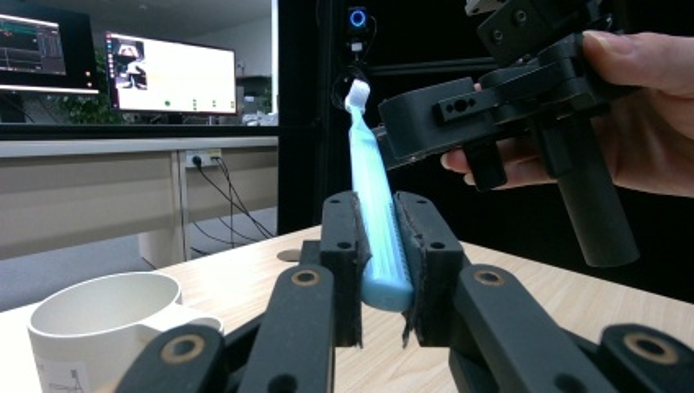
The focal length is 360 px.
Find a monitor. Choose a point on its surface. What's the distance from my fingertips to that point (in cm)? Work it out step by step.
Where the fingertips would meet: at (379, 216), depth ≈ 11.2 cm
Monitor: at (172, 77), depth ≈ 174.0 cm
Forward = object depth − fingertip depth = 174.0 − 11.2 = 162.8 cm
Right of the fingertips ≈ -86.3 cm
Down from the fingertips ≈ -58.7 cm
Total distance = √(forward² + right² + down²) = √(162.8² + (-86.3)² + (-58.7)²) = 193.4 cm
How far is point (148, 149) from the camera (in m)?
1.42
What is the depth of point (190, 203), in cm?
164.6
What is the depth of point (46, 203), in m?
1.29
